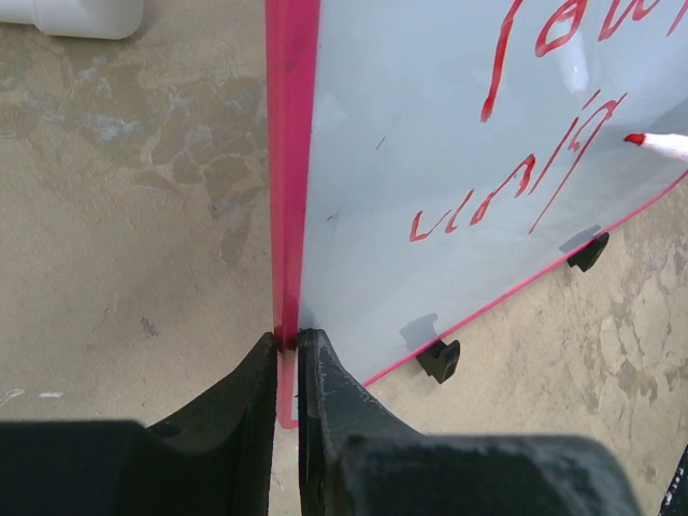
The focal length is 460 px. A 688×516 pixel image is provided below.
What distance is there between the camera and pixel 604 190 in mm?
228

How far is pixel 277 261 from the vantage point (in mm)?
102

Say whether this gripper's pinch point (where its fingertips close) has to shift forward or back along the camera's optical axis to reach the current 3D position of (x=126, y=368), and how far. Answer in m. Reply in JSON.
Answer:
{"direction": "forward", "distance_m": 0.078}

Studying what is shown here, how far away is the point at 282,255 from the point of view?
99 millimetres

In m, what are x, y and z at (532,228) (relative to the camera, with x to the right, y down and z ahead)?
(0.081, -0.013, 0.203)

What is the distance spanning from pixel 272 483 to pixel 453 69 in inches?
9.10

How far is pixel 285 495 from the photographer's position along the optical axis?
9.78 inches

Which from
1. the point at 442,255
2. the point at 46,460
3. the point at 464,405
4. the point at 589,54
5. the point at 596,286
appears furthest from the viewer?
the point at 596,286

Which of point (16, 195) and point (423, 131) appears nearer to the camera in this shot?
point (423, 131)

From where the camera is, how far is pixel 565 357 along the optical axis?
35.2 centimetres

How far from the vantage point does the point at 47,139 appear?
0.226 meters

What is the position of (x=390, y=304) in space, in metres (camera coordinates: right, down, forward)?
(0.017, 0.017, 0.167)

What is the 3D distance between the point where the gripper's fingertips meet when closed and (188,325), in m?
0.116

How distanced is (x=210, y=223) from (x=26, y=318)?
3.96 inches

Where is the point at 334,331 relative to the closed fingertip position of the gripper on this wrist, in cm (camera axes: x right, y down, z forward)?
(1.2, -0.1, 0.6)

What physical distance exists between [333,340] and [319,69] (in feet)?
0.350

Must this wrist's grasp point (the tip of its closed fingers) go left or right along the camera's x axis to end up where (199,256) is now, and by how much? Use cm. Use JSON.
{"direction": "left", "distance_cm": 6.4}

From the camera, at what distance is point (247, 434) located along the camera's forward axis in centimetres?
7.7

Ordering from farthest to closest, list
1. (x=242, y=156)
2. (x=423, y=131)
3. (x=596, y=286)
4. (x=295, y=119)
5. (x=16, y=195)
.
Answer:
1. (x=596, y=286)
2. (x=242, y=156)
3. (x=16, y=195)
4. (x=423, y=131)
5. (x=295, y=119)

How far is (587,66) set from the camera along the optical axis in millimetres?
122

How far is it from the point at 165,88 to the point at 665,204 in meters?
0.434

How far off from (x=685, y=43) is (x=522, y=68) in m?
0.079

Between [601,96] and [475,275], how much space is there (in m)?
0.090

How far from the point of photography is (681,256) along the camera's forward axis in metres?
0.430

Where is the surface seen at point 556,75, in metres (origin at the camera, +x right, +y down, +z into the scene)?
(0.052, -0.045, 0.115)

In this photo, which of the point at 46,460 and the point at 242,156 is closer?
the point at 46,460

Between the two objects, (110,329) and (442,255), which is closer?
(442,255)
